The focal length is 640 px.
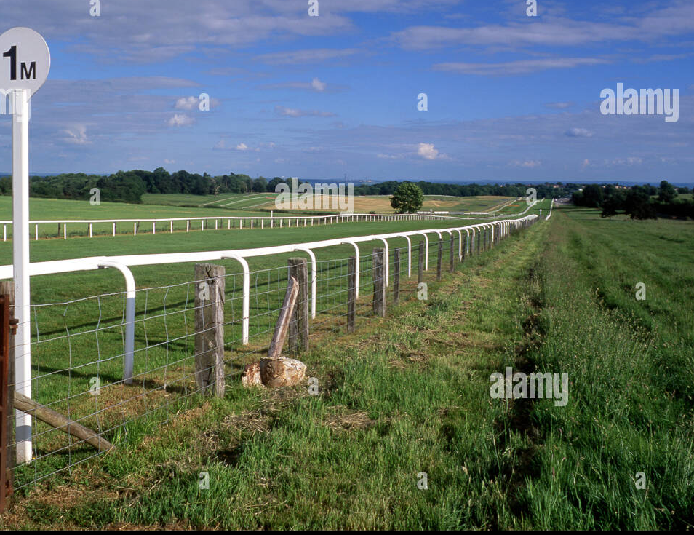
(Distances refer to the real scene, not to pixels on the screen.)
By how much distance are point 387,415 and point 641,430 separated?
6.16 ft

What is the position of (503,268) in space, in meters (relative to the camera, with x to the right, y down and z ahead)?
(4.39, 0.03, 18.27)

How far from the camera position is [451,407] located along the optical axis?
561cm

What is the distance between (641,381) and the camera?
616 centimetres

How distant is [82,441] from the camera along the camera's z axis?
4.58 metres

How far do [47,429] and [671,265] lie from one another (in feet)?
66.6

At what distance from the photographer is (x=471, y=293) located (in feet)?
41.9

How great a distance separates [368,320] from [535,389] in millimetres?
4239

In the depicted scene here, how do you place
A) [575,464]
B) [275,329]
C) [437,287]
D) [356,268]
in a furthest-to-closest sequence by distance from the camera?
[437,287] → [356,268] → [275,329] → [575,464]

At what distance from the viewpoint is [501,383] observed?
625 cm

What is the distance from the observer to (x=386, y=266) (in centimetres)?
1046

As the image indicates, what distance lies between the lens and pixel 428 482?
410cm

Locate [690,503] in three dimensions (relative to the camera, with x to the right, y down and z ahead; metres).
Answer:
(1.91, 1.31, 3.73)

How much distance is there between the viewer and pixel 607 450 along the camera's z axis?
4380 millimetres

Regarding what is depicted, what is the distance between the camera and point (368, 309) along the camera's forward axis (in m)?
11.0

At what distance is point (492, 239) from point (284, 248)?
19751 millimetres

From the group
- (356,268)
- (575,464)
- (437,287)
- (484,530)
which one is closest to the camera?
(484,530)

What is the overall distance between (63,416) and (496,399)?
142 inches

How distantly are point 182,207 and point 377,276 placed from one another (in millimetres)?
62880

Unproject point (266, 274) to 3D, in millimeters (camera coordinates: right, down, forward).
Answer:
(-2054, 182, 16170)

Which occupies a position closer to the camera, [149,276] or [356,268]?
[356,268]

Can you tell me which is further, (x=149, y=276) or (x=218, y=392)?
(x=149, y=276)
